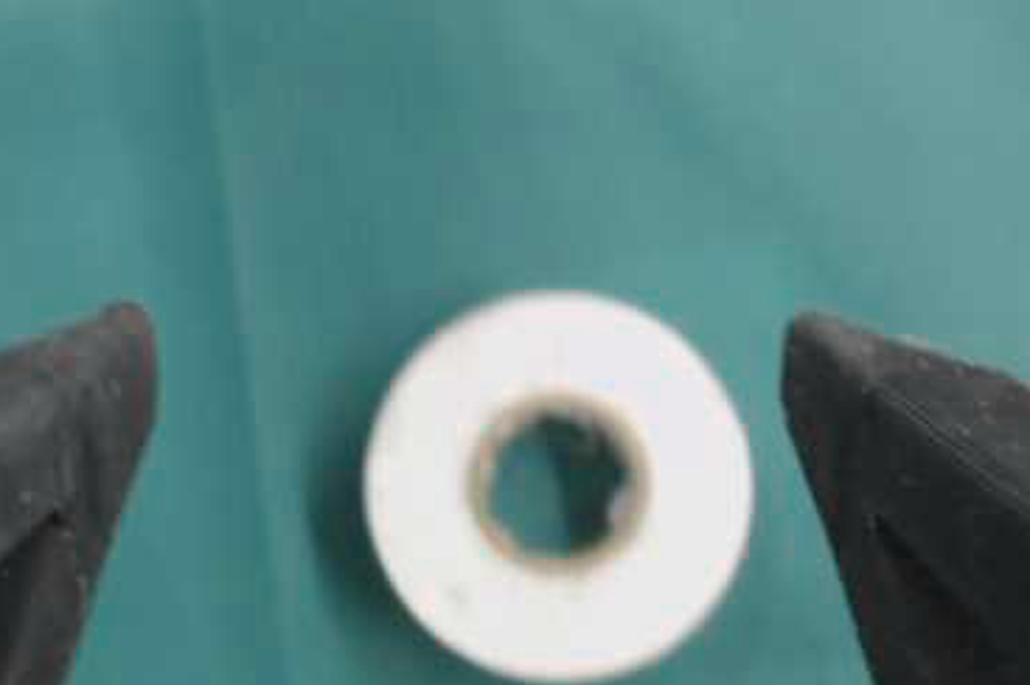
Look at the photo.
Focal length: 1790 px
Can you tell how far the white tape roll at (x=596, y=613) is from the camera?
13.9 in.
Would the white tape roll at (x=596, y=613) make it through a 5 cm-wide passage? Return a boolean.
False
